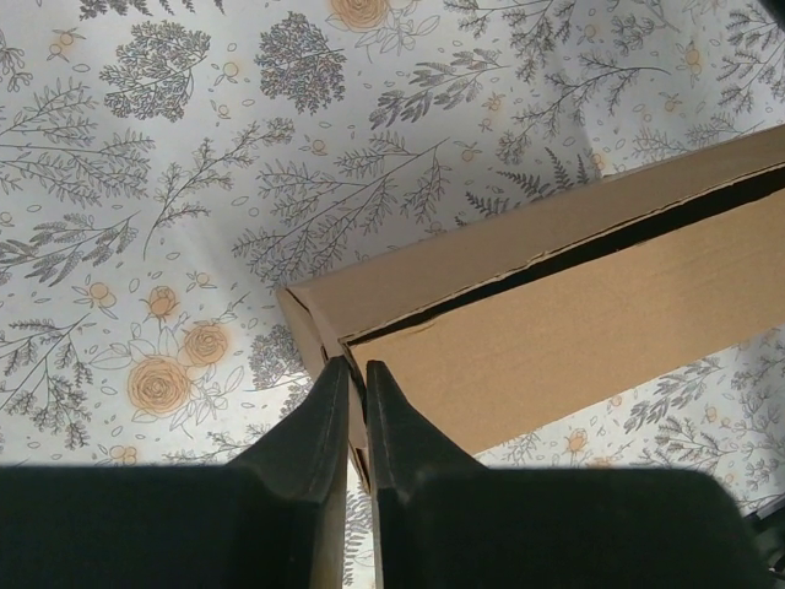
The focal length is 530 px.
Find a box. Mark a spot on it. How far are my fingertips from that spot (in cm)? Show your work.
Where the fingertips would meet: pixel (361, 366), depth ≈ 14.9 cm
Box: pixel (548, 306), depth ≈ 19.9 cm
Ahead = object depth - fingertip depth = 19.9 - 14.9 = 5.0 cm
Right of the fingertips ≈ 7.0 cm
Down from the fingertips ≈ -1.6 cm
Straight-line distance = sqrt(ahead^2 + right^2 + down^2) = sqrt(5.0^2 + 7.0^2 + (-1.6)^2) = 8.7 cm
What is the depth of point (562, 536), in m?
0.031
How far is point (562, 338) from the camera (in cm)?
20.2
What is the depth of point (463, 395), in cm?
19.5
